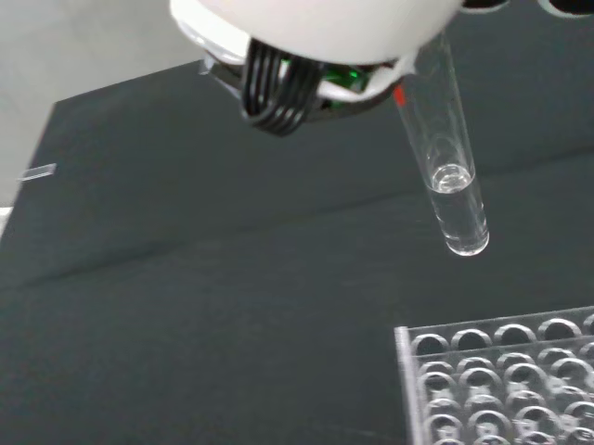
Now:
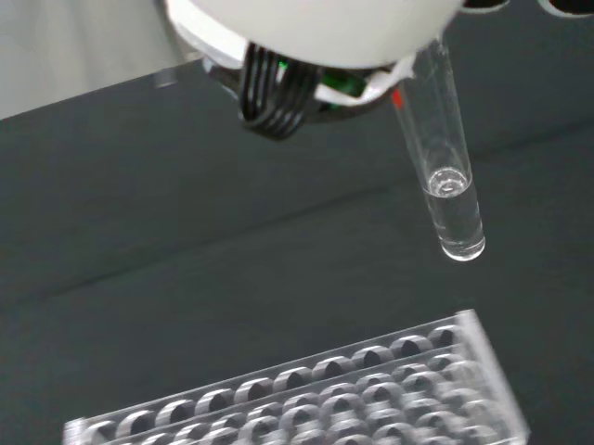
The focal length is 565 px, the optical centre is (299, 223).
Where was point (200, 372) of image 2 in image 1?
[482, 305]
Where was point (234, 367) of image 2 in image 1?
[522, 305]
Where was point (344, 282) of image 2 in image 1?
out of view
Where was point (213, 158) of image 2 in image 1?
[472, 89]
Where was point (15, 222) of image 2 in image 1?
[270, 144]
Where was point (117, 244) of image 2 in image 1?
[375, 171]
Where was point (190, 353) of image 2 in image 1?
[469, 285]
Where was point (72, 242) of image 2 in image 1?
[329, 166]
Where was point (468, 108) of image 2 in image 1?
out of view
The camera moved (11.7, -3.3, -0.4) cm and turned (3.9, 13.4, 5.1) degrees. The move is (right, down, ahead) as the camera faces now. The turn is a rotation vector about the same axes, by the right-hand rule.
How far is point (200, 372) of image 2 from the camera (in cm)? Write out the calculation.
Match in image 1: (482, 305)
Lens distortion: small
Without the rotation = (482, 305) rotated by (-3.9, -13.4, -5.1) degrees = (353, 330)
Shift in x = 353 − 200 = 153 px
Pixels from centre = 353 − 299 = 54 px
Depth = (focal length × move right − pixels from centre × move ahead) ÷ shift = (565 × 11.7 − 54 × (-0.4)) ÷ 153 = (6610.5 − (-21.6)) ÷ 153 = 6632.1 ÷ 153 = 43.3 cm
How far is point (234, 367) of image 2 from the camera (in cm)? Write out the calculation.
Match in image 1: (522, 305)
Lens distortion: small
Without the rotation = (522, 305) rotated by (-3.9, -13.4, -5.1) degrees = (389, 325)
Shift in x = 389 − 234 = 155 px
Pixels from centre = 389 − 299 = 90 px
Depth = (focal length × move right − pixels from centre × move ahead) ÷ shift = (565 × 11.7 − 90 × (-0.4)) ÷ 155 = (6610.5 − (-36)) ÷ 155 = 6646.5 ÷ 155 = 42.9 cm
